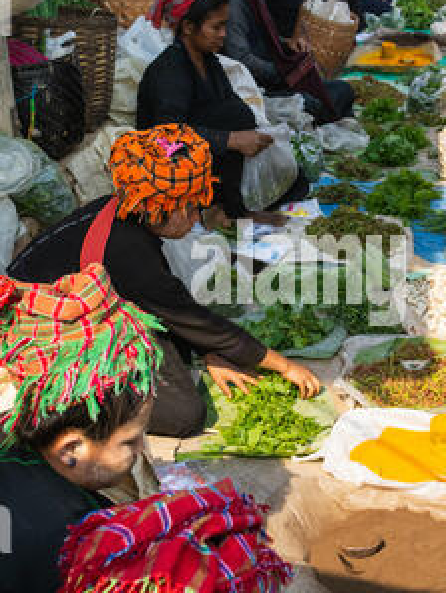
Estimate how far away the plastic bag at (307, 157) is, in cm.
593.8
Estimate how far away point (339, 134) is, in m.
6.68
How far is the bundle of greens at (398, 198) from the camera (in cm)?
571.1
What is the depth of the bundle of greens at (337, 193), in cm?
580.1
